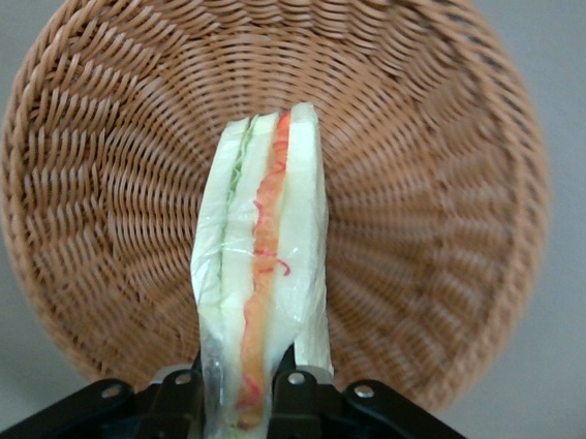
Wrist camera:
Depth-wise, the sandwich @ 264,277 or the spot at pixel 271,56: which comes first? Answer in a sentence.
In the depth comparison of the sandwich @ 264,277 and the spot at pixel 271,56, the closer one is the sandwich @ 264,277.
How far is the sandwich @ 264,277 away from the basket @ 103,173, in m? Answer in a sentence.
A straight line from the sandwich @ 264,277 to the basket @ 103,173 would be 0.172 m long.
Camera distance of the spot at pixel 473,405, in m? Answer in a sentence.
Along the camera's viewing axis, the spot at pixel 473,405 is 0.290 m out.
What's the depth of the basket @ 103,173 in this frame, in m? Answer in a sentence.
Relative to the camera, the basket @ 103,173 sits at a depth of 0.258 m.
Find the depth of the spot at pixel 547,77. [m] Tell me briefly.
The depth of the spot at pixel 547,77 is 0.236 m.
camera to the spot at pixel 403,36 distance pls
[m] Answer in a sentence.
The spot at pixel 403,36 is at a depth of 0.199 m.
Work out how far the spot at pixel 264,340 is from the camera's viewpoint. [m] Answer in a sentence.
From the viewpoint of this photo, the spot at pixel 264,340 is 0.132 m away.
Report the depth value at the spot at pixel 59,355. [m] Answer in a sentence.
From the lens, the spot at pixel 59,355 is about 0.311 m away.
